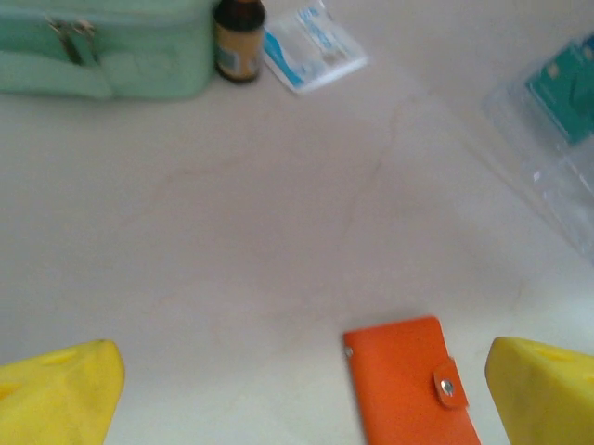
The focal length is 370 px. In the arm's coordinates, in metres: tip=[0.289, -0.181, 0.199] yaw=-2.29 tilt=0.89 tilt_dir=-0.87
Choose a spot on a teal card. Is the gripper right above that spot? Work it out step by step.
Teal card: at (565, 76)
Spot straight below the gripper: (255, 376)
Offset right in the image ≈ 0.284 m
Offset up in the image ≈ 0.266 m
Image right, in the arm's axes = (cos(yaw), sin(yaw)) = (cos(-2.29), sin(-2.29)) = (-0.659, -0.752)
Image up, in the arm's axes = (-sin(yaw), cos(yaw)) = (0.752, -0.659)
Move = offset right × image right + offset up × image up = 0.284 × (-0.659, -0.752) + 0.266 × (0.752, -0.659) = (0.013, -0.389) m
Goal = tip + move = (0.289, -0.181) + (0.013, -0.389) = (0.302, -0.570) m
Length of the move = √(0.013² + (-0.389)²) = 0.389 m
Lined up (within 0.02 m)? 0.389 ≥ 0.02, so no
